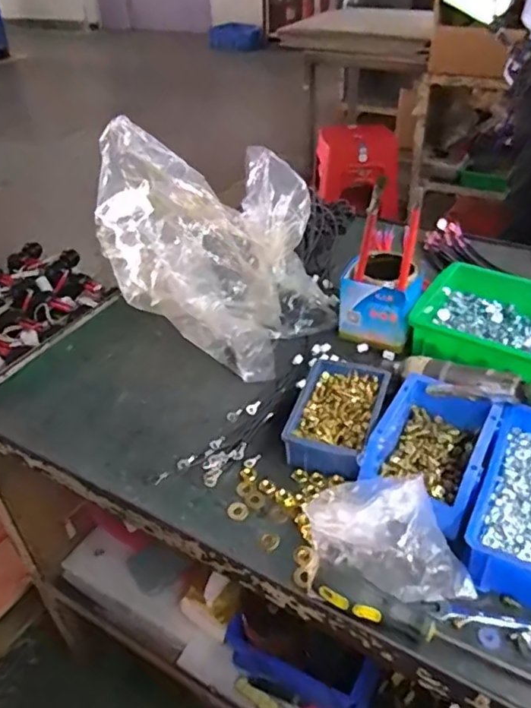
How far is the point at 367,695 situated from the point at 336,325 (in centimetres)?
49.7

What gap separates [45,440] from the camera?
70.8 centimetres

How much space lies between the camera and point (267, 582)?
1.788 ft

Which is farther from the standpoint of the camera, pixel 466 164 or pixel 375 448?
pixel 466 164

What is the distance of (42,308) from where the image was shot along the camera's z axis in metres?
1.773

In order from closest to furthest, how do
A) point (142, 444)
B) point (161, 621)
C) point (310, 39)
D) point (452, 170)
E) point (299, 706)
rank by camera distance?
point (142, 444) → point (299, 706) → point (161, 621) → point (452, 170) → point (310, 39)

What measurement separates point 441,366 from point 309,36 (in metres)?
2.244

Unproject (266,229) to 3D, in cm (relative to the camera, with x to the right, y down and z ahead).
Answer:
(0.1, -19.9, 90.2)

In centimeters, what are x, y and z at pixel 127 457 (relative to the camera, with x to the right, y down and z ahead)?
(-16.7, 12.5, 69.9)

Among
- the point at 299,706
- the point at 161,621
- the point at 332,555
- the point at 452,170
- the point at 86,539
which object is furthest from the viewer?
the point at 452,170

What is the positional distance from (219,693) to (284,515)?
1.331ft

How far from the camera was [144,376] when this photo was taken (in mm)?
769

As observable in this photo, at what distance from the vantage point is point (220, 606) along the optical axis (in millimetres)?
857

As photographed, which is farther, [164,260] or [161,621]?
[161,621]

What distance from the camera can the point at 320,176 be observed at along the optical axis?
2156 millimetres

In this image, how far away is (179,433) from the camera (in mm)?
711

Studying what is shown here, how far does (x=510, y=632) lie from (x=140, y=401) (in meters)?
0.482

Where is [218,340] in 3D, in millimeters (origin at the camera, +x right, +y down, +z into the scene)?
(-64, -19, 773)

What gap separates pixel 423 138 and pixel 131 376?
1791mm

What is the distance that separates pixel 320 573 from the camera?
52.0cm

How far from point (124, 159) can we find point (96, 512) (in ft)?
2.108

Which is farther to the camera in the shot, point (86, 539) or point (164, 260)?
point (86, 539)

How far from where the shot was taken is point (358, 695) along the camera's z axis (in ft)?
2.548
